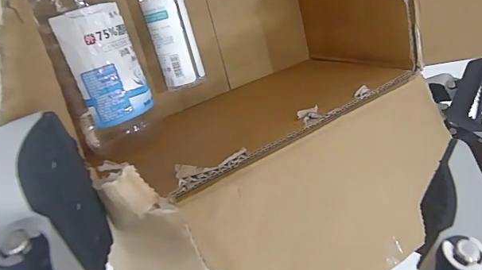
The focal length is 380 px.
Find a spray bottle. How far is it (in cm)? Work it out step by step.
Location: (165, 20)
Endpoints: (144, 18), (184, 4)
Apparent span = sqrt((184 - 144)**2 + (18 - 4)**2) = 42 px
Real span ~ 3.8 cm
Distance from the camera = focal length * real span / apparent span = 380 * 3.8 / 42 = 34.4 cm
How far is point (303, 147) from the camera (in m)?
0.276
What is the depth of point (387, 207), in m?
0.290
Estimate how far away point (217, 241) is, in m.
0.241
